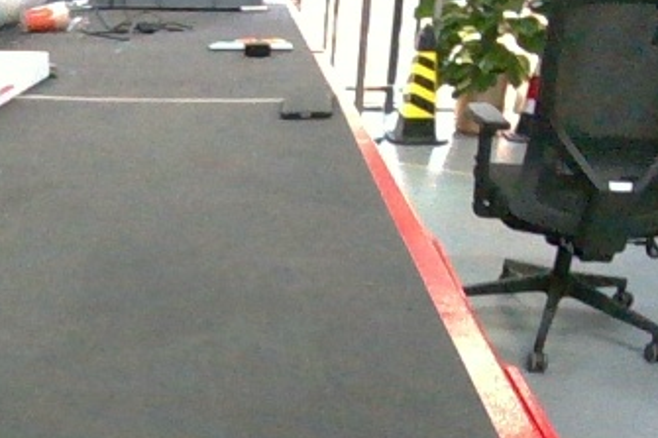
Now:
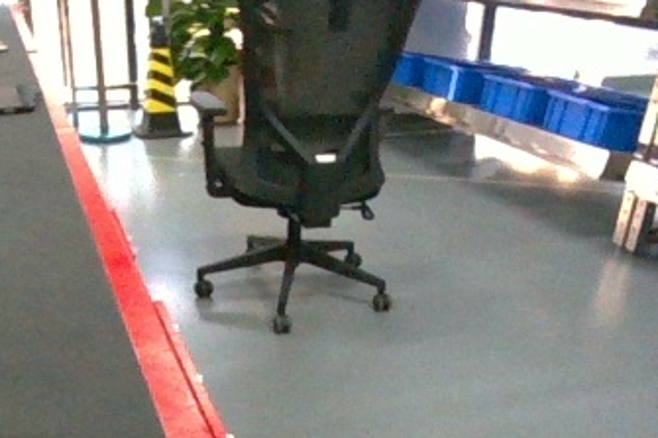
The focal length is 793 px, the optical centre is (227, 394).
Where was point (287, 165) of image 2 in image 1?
[572, 190]
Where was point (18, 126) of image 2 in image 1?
[316, 133]
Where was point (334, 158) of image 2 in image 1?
[631, 187]
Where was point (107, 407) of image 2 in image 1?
out of view
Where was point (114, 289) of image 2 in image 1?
[456, 345]
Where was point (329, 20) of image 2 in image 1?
[654, 32]
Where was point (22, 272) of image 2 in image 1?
[344, 306]
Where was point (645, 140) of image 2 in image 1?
out of view
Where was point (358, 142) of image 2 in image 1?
out of view
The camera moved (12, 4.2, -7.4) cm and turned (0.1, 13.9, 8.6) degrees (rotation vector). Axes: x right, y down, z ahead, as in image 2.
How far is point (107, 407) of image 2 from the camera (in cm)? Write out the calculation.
Same point in image 1: out of view, so can't triangulate
Estimated depth ≈ 55.1 cm
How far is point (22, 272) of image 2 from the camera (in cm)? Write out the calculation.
Same point in image 1: (344, 306)
Lens distortion: small
Without the rotation = (344, 306) rotated by (-0.1, -13.9, -8.6) degrees = (137, 306)
Parallax in x = 137 − 22 = 115 px
Pixels from centre = 137 − 227 = -90 px
Depth = (focal length × move right − pixels from centre × move ahead) / parallax = (793 × 12 − (-90) × (-7.4)) / 115 = (9516 − 666) / 115 = 8850 / 115 = 77.0 cm
